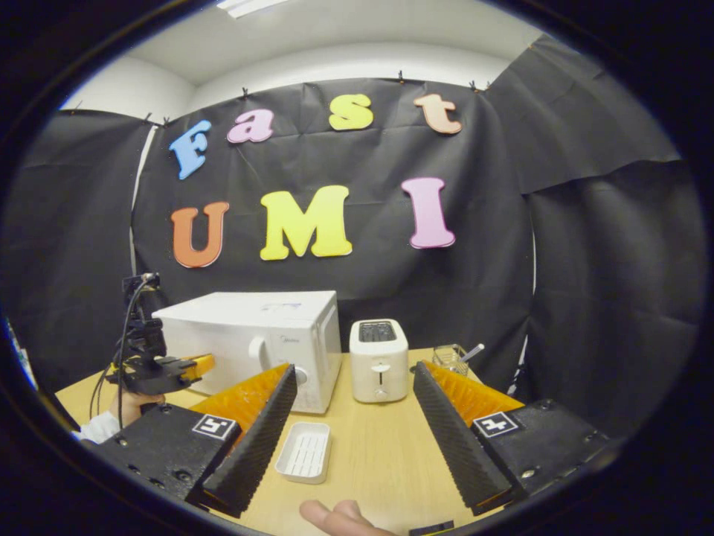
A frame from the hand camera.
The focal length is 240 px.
What's the camera depth reading for point (183, 304)?
=> That's 20.9 in.
Could you figure out which of point (460, 381) and point (317, 144) is farther away?
=> point (317, 144)
Find the depth of point (302, 268).
=> Looks like 34.4 in.
Estimate the camera's range to point (374, 278).
=> About 33.6 in.
How far off is point (343, 449) from whoever took this picture?
=> Around 11.8 in.
What's the depth to point (306, 350)?
=> It's 15.3 in away.
